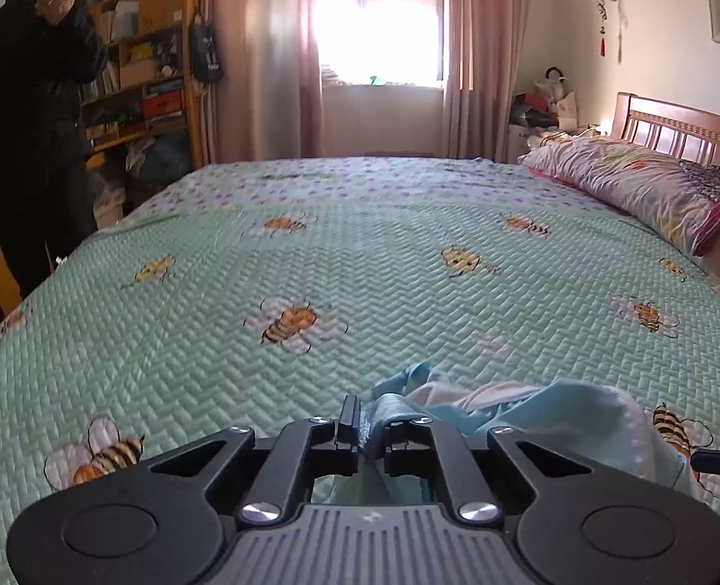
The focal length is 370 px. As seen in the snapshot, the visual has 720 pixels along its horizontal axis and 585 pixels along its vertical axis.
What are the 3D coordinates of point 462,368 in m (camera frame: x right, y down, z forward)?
(0.119, 0.087, 0.413)

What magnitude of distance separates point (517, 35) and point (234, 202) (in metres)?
2.35

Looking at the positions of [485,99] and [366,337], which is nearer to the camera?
[366,337]

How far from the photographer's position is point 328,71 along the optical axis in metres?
2.30

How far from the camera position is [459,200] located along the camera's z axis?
1040mm

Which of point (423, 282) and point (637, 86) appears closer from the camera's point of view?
point (423, 282)

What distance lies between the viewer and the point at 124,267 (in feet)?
2.17

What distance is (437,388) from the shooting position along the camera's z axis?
1.064ft

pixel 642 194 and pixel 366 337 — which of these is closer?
pixel 366 337

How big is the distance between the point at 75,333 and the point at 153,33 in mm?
2184

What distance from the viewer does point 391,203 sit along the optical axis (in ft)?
3.21

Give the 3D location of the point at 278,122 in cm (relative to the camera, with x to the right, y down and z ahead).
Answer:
(-53.3, -111.8, 221.7)

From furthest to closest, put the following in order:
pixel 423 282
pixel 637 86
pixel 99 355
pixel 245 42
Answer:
pixel 245 42, pixel 637 86, pixel 423 282, pixel 99 355

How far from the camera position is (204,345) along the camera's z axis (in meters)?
0.45

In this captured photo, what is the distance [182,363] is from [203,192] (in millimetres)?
944

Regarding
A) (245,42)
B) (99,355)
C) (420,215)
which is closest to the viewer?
(99,355)

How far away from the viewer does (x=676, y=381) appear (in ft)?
1.18

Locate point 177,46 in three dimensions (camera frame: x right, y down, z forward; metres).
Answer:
(-1.127, -1.529, 1.711)

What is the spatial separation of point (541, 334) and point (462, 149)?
2.28 m

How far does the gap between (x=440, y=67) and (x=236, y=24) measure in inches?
59.00

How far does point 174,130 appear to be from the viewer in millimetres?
1948

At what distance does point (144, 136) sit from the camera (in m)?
1.90
